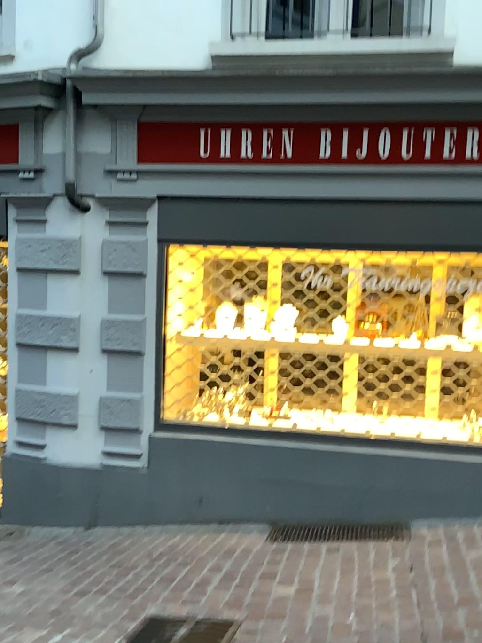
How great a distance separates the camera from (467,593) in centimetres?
363

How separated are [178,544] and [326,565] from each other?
1.06 metres

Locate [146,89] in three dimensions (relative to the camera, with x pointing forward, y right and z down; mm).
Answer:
(4893, -608, -1496)

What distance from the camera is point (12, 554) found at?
460cm

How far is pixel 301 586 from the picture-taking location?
12.7 ft

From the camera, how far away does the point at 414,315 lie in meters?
4.85

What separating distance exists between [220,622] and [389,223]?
8.69 feet

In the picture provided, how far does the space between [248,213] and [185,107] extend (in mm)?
788

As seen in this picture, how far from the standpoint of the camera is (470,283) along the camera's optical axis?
15.7 feet

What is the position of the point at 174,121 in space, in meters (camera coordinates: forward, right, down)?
(5.00, -0.44, -1.32)

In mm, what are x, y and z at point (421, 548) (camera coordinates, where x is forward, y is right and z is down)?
(4156, 1009, 1264)

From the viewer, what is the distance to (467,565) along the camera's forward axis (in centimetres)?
393

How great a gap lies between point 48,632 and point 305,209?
9.60 feet

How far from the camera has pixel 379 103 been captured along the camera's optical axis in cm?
460

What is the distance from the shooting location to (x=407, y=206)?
4803 millimetres

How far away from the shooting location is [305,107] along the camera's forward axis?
15.4 feet

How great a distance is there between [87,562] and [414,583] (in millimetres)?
1907
